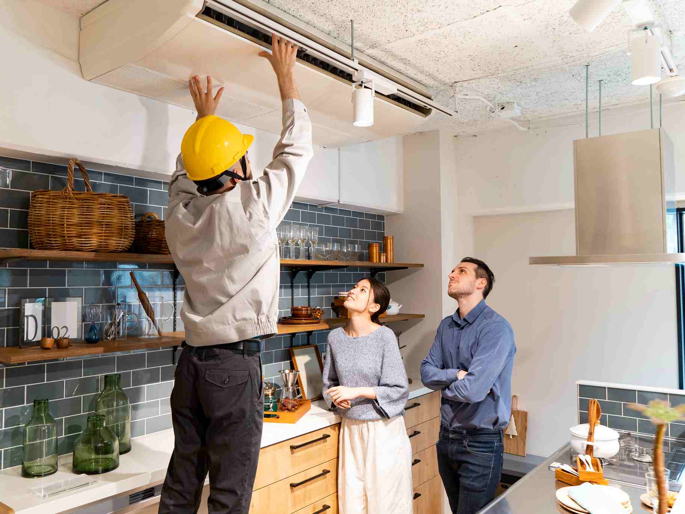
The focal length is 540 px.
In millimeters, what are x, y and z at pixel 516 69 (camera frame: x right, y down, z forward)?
(973, -1055, 3071)

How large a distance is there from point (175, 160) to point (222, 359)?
1226 millimetres

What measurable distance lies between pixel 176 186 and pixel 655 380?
3.44m

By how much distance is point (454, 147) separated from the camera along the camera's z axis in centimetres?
452

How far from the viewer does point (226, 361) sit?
183cm

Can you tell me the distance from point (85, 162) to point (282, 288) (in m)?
1.54

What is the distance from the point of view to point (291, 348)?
350 cm

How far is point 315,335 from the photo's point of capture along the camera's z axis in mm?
3802

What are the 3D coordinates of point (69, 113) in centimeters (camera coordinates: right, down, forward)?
(-116, -61, 224)

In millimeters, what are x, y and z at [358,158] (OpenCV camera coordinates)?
(116, -727, 3981)

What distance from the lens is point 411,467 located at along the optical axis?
3.19 metres

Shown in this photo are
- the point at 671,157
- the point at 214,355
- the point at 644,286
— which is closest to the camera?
the point at 214,355

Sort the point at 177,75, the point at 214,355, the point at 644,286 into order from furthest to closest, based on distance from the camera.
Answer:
the point at 644,286
the point at 177,75
the point at 214,355

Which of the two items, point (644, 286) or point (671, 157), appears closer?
point (671, 157)

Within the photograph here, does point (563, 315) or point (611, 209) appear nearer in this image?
point (611, 209)

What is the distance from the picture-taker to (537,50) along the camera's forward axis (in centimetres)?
280

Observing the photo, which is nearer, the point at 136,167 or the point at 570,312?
the point at 136,167

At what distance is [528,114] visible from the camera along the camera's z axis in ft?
13.0

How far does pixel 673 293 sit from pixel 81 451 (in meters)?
3.68

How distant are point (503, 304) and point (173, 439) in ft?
9.40

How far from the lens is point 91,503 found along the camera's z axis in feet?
6.25

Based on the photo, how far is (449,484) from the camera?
9.19ft

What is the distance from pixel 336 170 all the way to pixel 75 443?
7.70ft
